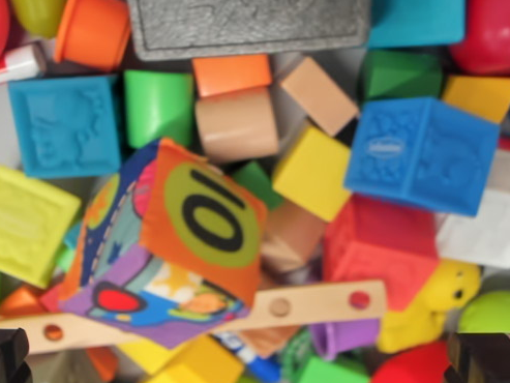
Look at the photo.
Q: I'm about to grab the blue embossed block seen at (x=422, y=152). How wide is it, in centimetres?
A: It measures about 7.7cm.
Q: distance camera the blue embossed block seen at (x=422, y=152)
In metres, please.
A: I'd estimate 0.274m.
